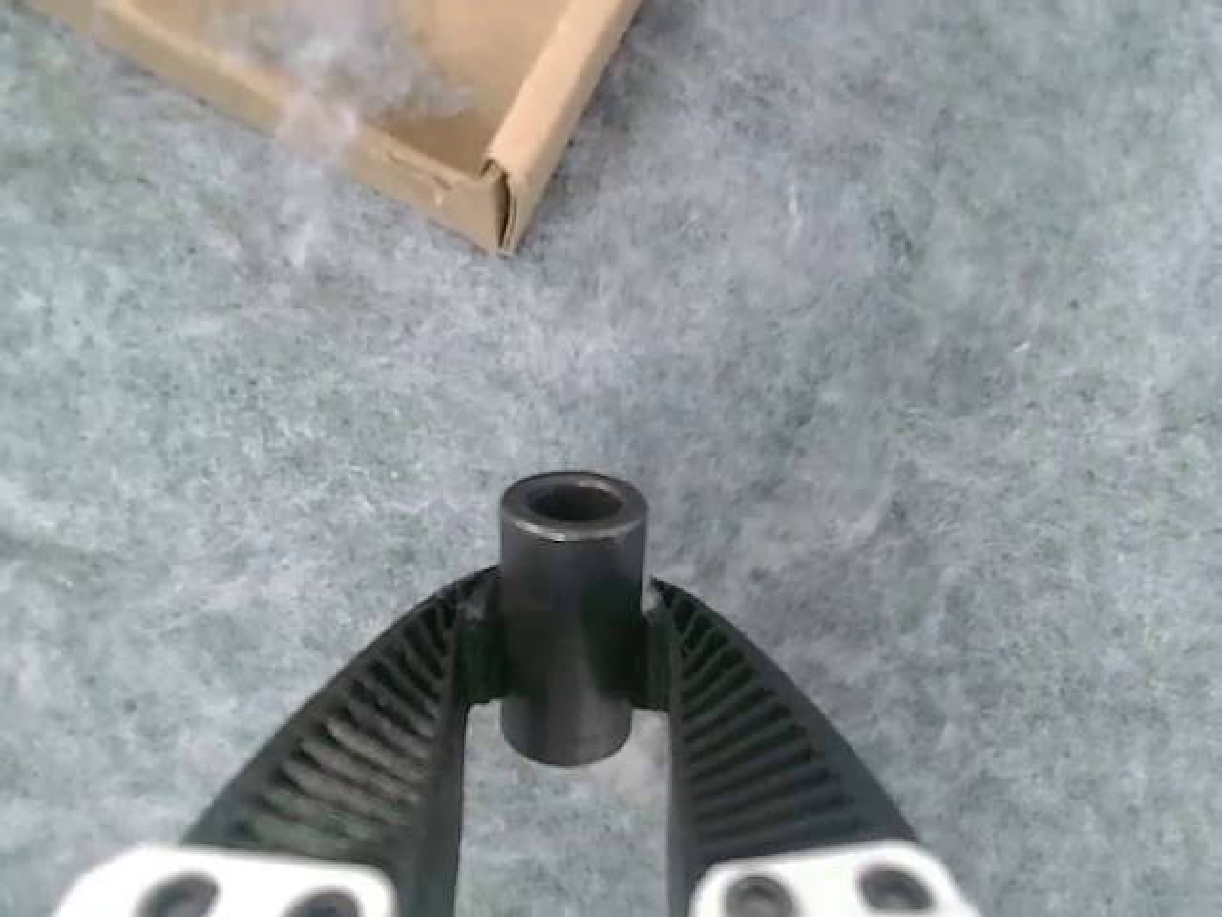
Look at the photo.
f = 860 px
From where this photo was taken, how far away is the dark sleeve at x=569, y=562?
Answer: Close to 0.109 m.
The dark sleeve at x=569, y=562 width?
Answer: Roughly 0.020 m.
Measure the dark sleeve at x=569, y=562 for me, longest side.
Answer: It's about 0.041 m long.
